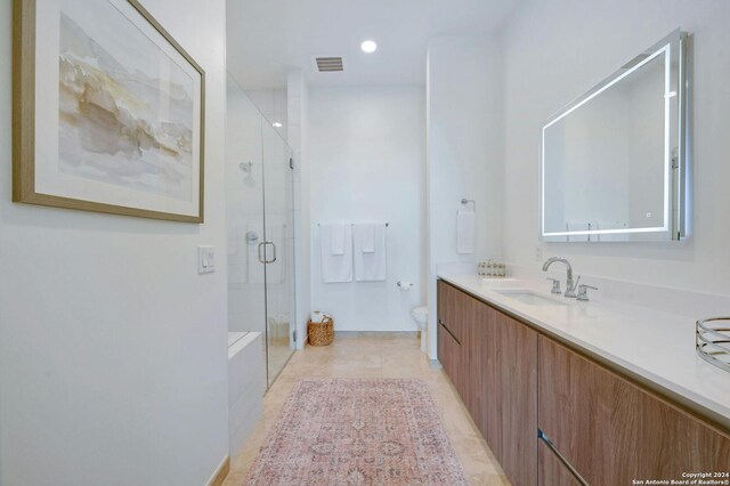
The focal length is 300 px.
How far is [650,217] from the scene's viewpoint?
1152 mm

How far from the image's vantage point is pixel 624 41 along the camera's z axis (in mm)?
1304

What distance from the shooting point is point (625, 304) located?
4.06 feet

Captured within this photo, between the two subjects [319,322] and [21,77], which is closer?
[21,77]

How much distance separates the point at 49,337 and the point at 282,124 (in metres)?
2.96

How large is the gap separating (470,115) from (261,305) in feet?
7.38

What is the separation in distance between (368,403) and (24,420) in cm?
168

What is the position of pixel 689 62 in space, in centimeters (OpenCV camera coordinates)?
(111, -62, 103)

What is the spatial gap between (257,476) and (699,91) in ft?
7.44

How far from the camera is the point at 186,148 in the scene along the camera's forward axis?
1.08m

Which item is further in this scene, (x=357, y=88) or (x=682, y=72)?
(x=357, y=88)

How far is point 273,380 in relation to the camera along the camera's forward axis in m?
2.28

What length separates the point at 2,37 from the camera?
0.56m

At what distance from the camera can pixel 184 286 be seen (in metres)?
1.08

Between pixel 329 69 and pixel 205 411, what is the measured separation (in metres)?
2.95

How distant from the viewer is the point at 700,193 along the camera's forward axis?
997mm

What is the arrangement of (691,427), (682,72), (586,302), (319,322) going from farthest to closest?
(319,322), (586,302), (682,72), (691,427)

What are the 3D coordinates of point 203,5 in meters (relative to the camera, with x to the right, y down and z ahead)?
(-0.65, -0.95, 1.21)

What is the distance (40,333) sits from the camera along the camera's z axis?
2.04ft

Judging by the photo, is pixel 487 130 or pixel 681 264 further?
pixel 487 130

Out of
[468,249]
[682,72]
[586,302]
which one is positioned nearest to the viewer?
[682,72]

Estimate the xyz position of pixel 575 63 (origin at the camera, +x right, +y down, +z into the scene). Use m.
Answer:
(1.13, -0.97, 1.62)

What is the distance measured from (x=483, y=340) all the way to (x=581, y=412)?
2.24ft
